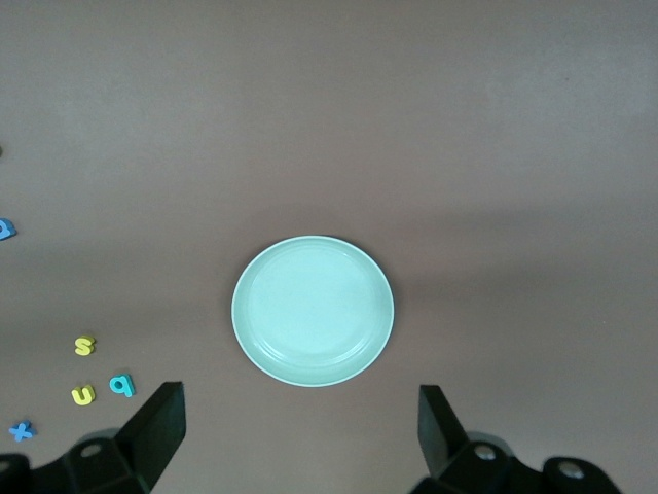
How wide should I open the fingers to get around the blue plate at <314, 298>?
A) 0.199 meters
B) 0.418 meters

A) 0.199 meters

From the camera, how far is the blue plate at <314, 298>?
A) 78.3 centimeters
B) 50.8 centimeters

B) 50.8 centimeters

